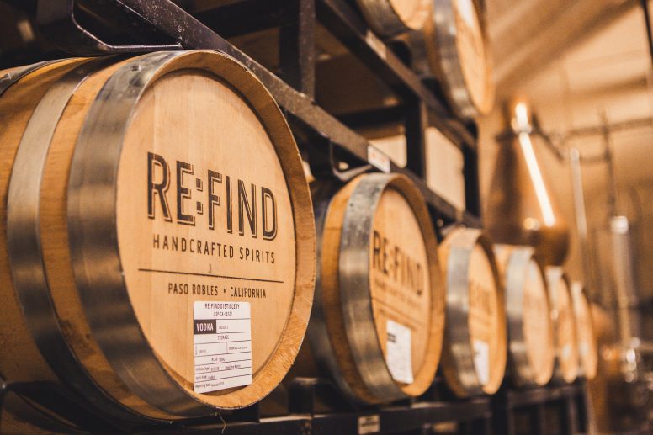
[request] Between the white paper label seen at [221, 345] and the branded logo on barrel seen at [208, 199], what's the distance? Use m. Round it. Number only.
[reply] 0.3
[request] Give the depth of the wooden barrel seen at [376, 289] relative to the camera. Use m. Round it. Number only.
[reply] 2.4
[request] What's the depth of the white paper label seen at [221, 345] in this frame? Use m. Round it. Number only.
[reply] 1.8
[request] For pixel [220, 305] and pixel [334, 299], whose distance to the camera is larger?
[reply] pixel [334, 299]
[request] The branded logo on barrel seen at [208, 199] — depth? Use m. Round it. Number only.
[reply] 1.8
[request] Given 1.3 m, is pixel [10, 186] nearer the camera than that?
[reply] Nope.
